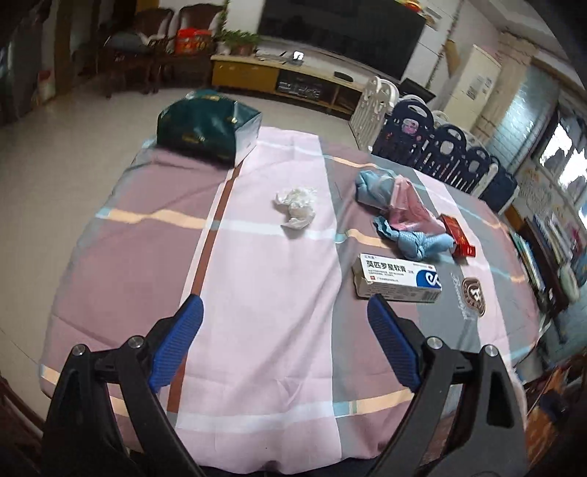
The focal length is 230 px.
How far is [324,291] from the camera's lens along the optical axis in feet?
0.75

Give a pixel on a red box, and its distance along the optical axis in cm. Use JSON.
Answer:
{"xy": [459, 235], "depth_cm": 34.6}

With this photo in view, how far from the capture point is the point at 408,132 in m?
1.27

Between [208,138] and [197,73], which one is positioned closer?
[208,138]

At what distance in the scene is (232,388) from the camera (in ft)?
0.49

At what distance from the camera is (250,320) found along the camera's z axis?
194 mm

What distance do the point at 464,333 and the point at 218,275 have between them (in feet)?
1.14

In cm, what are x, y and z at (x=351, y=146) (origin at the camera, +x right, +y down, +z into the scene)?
(54.5, -72.7, 167.1)

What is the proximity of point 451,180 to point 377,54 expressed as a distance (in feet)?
5.19

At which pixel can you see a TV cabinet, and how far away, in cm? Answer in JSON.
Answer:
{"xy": [279, 79], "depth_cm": 176.1}

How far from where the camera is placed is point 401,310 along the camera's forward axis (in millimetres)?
237

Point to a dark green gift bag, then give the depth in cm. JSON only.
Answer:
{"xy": [207, 127], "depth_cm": 29.4}

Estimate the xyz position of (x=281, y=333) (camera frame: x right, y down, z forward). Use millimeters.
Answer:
(-3, 89, 192)

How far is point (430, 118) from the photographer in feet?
3.76

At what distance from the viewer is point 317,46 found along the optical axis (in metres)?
1.73

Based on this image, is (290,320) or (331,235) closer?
(290,320)

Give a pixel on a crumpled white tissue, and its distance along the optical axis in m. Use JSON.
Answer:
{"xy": [296, 207], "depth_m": 0.268}

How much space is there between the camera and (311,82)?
5.891 feet

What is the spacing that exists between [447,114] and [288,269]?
2.83 metres

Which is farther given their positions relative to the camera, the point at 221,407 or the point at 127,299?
the point at 127,299

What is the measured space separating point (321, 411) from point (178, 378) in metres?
0.12
